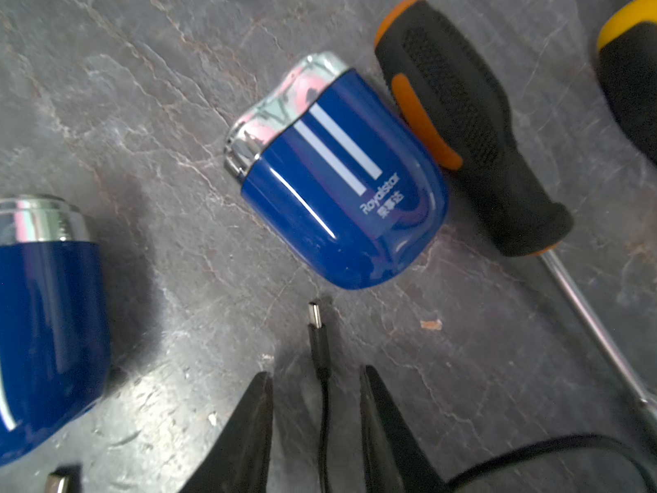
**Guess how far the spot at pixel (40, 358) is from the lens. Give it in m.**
0.072 m.

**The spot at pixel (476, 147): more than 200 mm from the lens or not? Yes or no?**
No.

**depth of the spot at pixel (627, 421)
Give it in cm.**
12.1 cm.

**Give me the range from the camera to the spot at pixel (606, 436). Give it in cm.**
12.0 cm.

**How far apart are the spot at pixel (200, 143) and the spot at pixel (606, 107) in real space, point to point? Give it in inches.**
7.3 in.

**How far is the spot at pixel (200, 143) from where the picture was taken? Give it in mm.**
110 mm.

